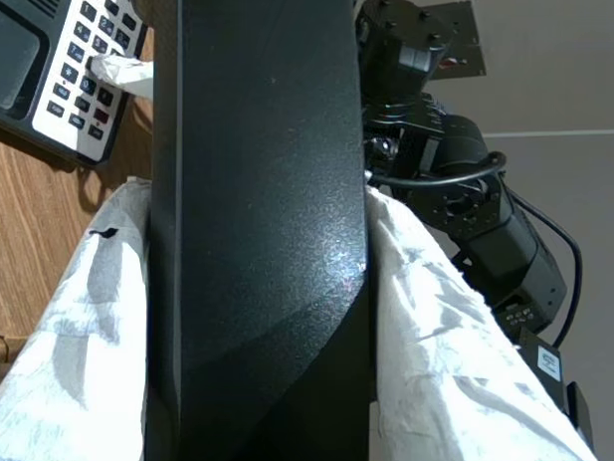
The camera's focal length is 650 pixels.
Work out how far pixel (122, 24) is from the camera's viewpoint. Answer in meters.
The camera is 0.459 meters from pixel (122, 24).
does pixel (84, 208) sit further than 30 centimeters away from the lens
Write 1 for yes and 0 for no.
1
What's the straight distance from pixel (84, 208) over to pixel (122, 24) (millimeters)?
Just about 142 millimeters.
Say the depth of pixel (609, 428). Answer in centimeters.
That's 91.8 centimeters.
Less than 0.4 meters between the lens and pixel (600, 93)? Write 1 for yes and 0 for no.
0
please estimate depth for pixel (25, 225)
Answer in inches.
Roughly 16.8 inches.
